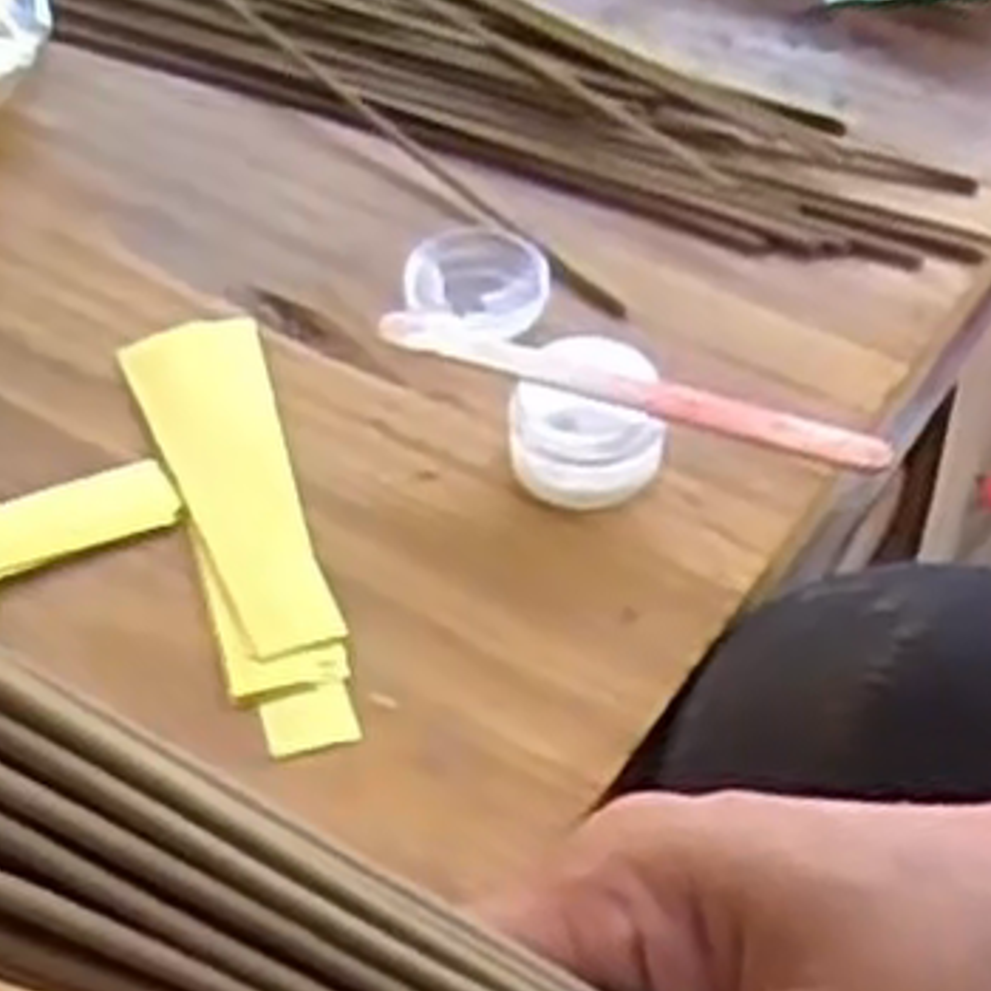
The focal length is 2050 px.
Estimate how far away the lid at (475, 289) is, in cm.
53.9
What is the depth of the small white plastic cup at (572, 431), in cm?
49.5
